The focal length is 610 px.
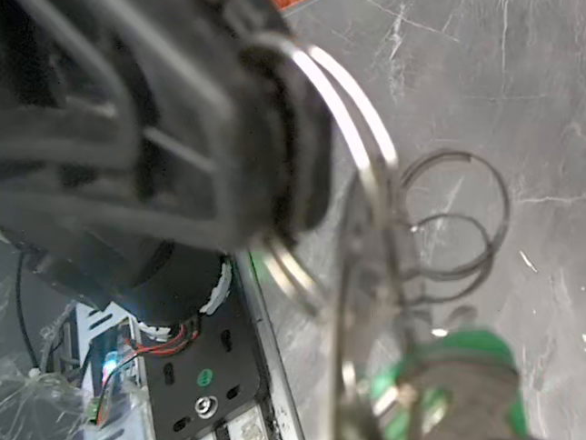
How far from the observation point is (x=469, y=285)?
400mm

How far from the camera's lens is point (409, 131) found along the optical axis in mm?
490

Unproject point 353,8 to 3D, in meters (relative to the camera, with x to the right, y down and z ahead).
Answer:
(0.059, -0.193, 0.594)

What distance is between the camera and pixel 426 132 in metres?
0.48

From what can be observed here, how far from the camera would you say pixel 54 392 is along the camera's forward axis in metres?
0.50

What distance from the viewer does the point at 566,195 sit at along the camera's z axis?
40.0 centimetres

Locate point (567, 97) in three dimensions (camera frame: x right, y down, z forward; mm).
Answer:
(211, -88, 438)

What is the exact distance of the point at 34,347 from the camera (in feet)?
1.73

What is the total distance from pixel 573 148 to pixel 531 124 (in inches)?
1.61

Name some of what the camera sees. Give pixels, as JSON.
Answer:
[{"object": "large flat grey metal keyring", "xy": [362, 129]}]

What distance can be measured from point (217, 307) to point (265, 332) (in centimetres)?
3.8

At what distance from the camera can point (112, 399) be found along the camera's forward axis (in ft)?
1.56

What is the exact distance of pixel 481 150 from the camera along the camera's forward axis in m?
0.45
